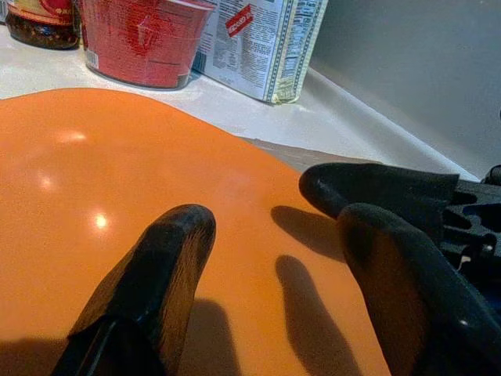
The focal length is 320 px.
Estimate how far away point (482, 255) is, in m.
0.120
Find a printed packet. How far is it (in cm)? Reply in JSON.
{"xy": [262, 47], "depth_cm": 33.8}
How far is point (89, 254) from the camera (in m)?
0.118
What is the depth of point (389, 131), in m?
0.320
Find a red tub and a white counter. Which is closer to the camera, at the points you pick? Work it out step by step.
Red tub: pixel (140, 39), depth: about 28.0 cm
White counter: pixel (344, 126), depth: about 37.0 cm
Compare the depths: 28.0 < 37.0
Closer to the camera: red tub
